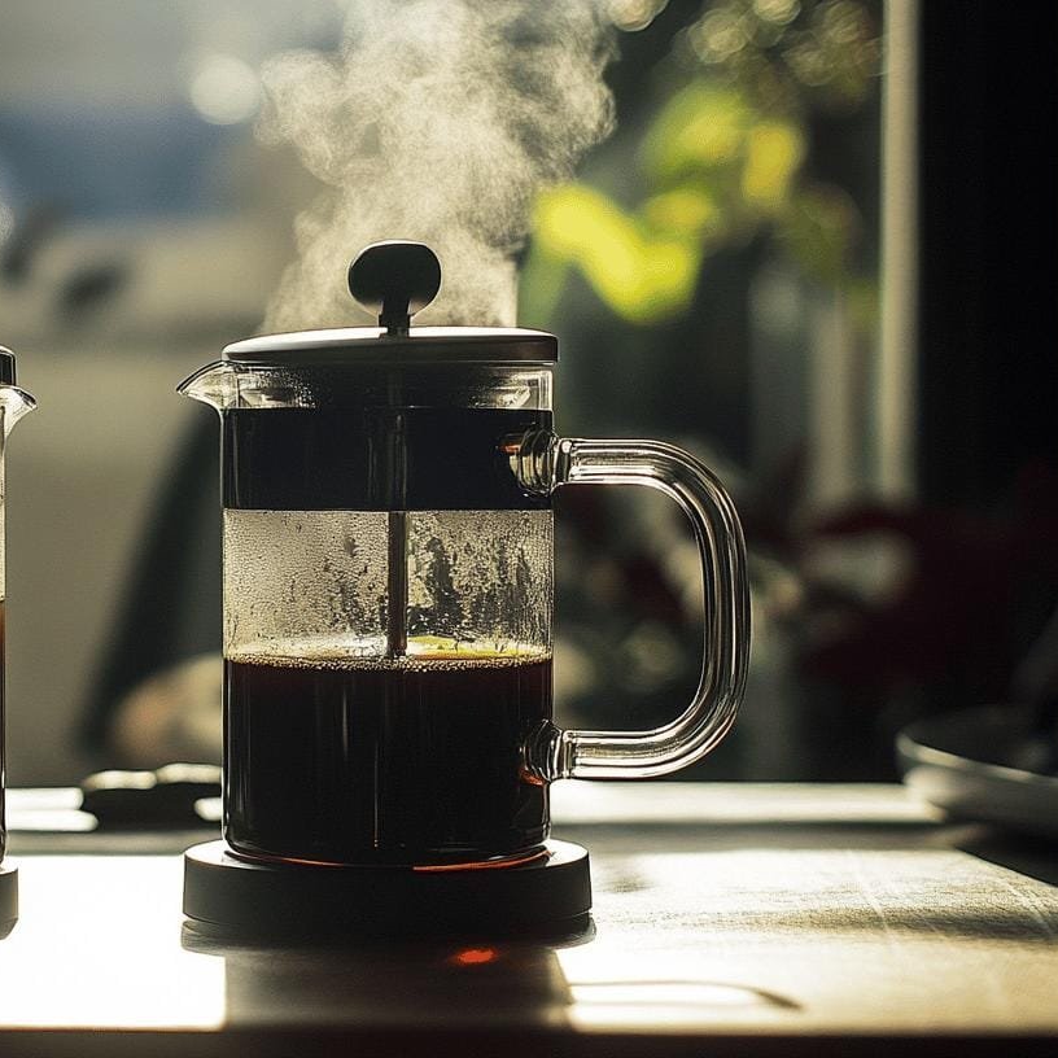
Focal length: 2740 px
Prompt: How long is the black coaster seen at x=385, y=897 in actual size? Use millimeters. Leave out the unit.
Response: 122

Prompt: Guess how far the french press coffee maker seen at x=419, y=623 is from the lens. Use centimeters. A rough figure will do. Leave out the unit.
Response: 85

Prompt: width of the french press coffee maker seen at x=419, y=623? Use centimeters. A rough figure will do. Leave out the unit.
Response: 16

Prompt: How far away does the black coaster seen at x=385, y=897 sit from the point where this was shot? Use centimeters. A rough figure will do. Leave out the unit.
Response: 82

